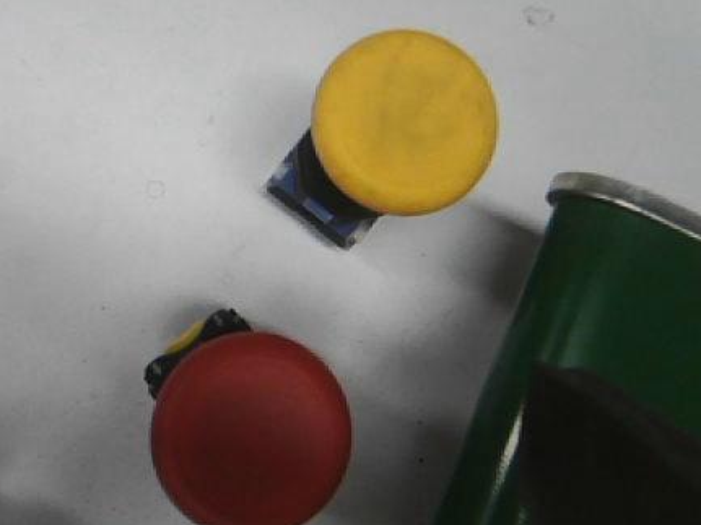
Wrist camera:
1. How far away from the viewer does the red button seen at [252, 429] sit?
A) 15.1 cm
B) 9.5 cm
A)
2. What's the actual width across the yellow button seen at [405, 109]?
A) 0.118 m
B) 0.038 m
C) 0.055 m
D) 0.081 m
B)
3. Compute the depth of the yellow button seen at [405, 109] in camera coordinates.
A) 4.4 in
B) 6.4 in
B)
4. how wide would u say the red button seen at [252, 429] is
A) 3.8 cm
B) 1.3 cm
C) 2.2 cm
A)
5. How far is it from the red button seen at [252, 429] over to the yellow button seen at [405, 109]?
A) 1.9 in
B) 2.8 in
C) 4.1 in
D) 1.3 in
B)
